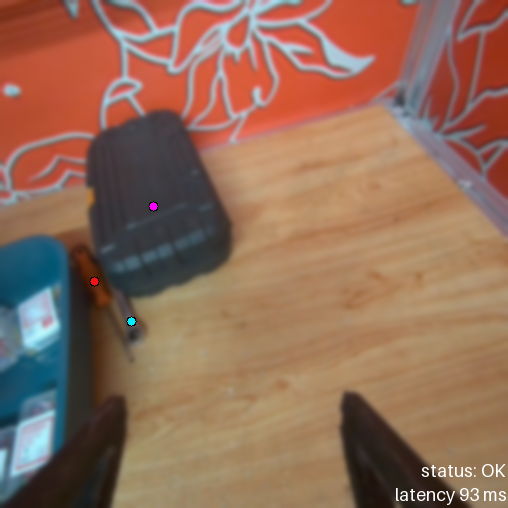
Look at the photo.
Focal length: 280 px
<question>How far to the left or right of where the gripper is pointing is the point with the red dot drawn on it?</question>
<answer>left: 0.164 m</answer>
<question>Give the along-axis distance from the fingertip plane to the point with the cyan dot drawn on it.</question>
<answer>0.175 m</answer>
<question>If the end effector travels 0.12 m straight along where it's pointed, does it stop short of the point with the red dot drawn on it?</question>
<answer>yes</answer>
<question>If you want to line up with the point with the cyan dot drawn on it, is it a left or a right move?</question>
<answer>left</answer>
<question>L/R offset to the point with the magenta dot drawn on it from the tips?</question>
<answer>left: 0.089 m</answer>
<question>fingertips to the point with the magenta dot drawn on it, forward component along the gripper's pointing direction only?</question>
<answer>0.228 m</answer>
